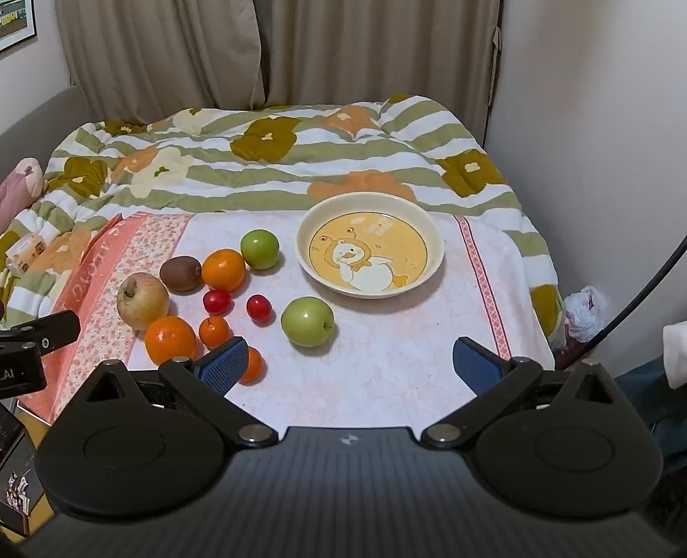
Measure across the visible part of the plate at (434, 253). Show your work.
Actual size ~ 19.5 cm
Opposite edges: (294, 245), (443, 245)
Size in the image = 443 - 294 = 149 px
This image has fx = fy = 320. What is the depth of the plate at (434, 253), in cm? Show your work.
Depth = focal length * actual size / size in the image = 320 * 19.5 / 149 = 41.9 cm
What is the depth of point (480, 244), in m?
0.456
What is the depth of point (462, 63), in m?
1.185
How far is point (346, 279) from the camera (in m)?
0.405
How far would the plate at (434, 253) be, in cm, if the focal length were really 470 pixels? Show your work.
Depth = focal length * actual size / size in the image = 470 * 19.5 / 149 = 61.5 cm
